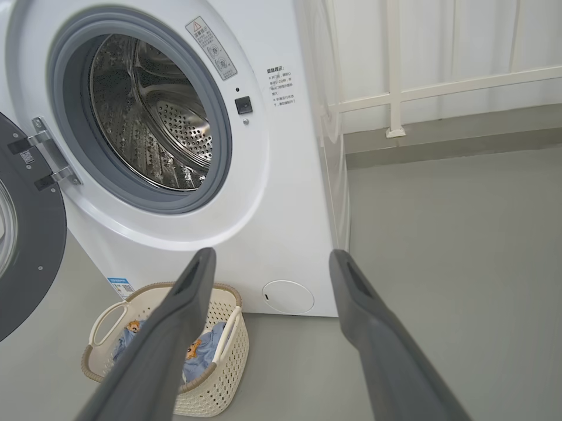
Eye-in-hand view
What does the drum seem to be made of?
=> It seems to be made of shiny, perforated metal.
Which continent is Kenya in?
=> Kenya is in Africa.
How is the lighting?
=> The lighting is fairly even and soft, with no harsh shadows.
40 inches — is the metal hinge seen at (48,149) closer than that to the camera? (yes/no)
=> Yes.
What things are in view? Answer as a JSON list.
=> ["washing machine", "laundry basket", "blue fabric", "white railing", "grey floor", "gripper fingers"]
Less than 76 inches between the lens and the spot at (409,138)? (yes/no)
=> Yes.
